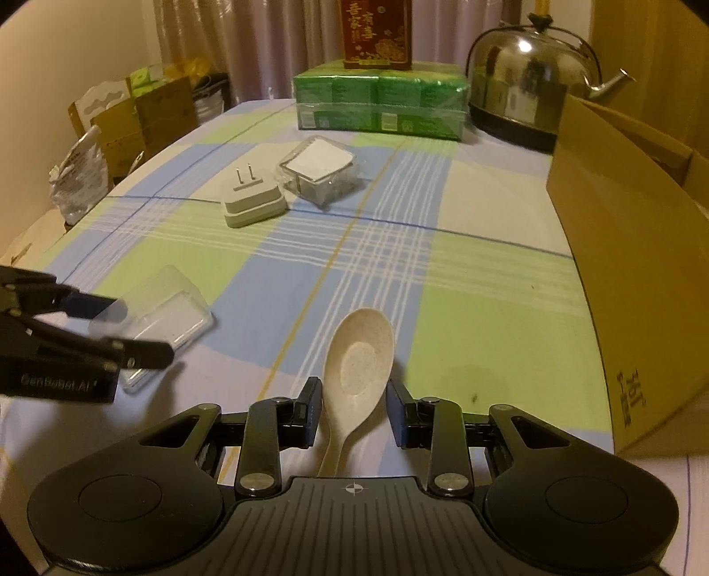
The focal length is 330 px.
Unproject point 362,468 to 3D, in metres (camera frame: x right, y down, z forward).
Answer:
(0.004, 0.079, 0.150)

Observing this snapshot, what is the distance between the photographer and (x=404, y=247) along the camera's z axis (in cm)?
26.8

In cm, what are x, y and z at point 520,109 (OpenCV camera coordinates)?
(26.4, -31.4, 40.8)

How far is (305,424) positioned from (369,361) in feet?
0.183

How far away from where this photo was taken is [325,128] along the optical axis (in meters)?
0.467

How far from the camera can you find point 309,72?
1.396 feet

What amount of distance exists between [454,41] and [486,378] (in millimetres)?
1430

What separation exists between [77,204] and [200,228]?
37.64 inches

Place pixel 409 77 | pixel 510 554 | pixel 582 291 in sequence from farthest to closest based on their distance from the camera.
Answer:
1. pixel 409 77
2. pixel 582 291
3. pixel 510 554

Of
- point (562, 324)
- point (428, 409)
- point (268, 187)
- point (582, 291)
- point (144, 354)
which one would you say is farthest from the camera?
point (268, 187)

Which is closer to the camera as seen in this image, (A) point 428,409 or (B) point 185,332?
(A) point 428,409

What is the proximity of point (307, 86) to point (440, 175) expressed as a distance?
255 millimetres

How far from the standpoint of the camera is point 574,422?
158 mm

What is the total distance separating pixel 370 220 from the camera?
29.6 cm

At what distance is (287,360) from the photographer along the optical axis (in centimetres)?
19.7

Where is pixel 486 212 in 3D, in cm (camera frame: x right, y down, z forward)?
(13.3, -9.5, 30.3)

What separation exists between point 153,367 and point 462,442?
17.5cm

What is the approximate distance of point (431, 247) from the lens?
0.267 meters

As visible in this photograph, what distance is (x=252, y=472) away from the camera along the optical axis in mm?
61

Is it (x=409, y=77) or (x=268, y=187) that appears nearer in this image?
(x=268, y=187)

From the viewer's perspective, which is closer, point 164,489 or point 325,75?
point 164,489

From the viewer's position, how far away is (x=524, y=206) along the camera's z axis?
1.028 feet

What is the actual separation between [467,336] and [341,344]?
96 millimetres
